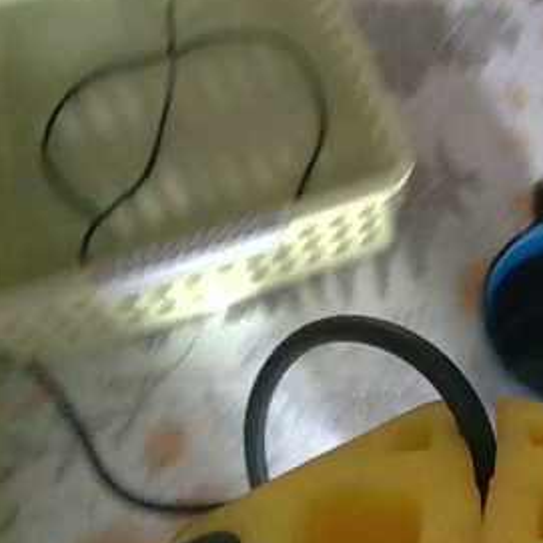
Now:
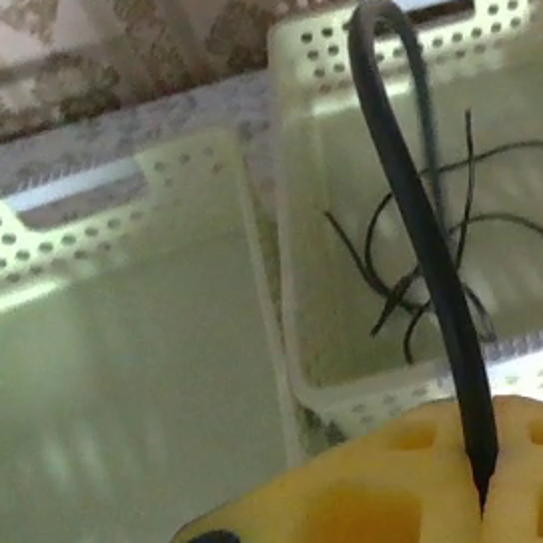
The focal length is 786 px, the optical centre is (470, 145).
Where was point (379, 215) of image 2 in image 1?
[60, 114]
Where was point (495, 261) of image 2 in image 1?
[193, 159]
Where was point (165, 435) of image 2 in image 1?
out of view
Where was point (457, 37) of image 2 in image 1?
out of view
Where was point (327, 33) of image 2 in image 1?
out of view
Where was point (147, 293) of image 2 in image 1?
out of view
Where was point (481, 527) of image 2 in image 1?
on the gripper
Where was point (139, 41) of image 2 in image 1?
out of view
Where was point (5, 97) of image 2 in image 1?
out of view
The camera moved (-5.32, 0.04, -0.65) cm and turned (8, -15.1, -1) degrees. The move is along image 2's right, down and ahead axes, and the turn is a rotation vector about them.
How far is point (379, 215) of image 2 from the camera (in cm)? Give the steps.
Same point in image 1: (60, 114)
Lens distortion: small
Corrected for the turn = (60, 114) rotated by (-8, 15.1, 1) degrees = (295, 218)
Disparity in x = 295 − 379 = -84 px
Pixels from centre = 295 − 470 = -175 px
Depth = (focal length × move right − pixels from centre × move ahead) / disparity = (786 × (-5.32) − (-175) × (-0.65)) / (-84) = (-4181.52 − 113.75) / (-84) = -4295.27 / (-84) = 51.1 cm
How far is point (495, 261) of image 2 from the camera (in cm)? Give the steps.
Same point in image 1: (193, 159)
Lens distortion: small
Corrected for the turn = (193, 159) rotated by (-8, 15.1, 1) degrees = (408, 264)
Disparity in x = 408 − 495 = -87 px
Pixels from centre = 408 − 470 = -62 px
Depth = (focal length × move right − pixels from centre × move ahead) / disparity = (786 × (-5.32) − (-62) × (-0.65)) / (-87) = (-4181.52 − 40.3) / (-87) = -4221.82 / (-87) = 48.5 cm
